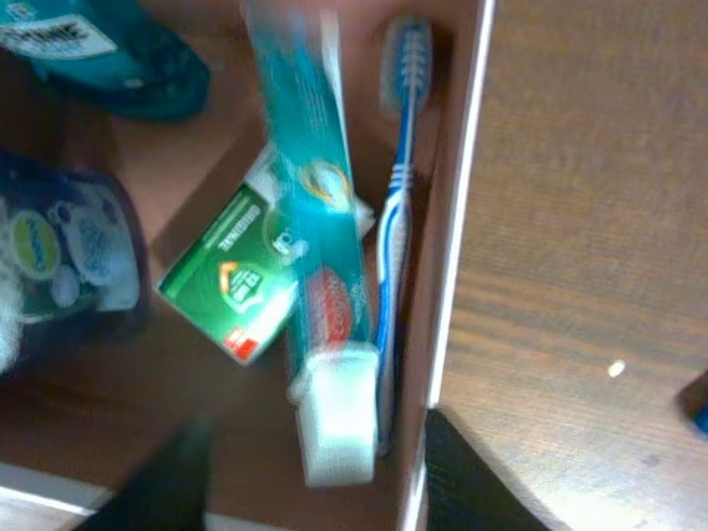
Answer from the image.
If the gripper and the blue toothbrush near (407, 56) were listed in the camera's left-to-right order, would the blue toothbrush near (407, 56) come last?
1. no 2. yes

2

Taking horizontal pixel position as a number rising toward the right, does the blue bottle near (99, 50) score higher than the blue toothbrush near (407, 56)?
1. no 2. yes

1

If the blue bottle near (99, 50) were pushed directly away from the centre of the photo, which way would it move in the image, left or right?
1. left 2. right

1

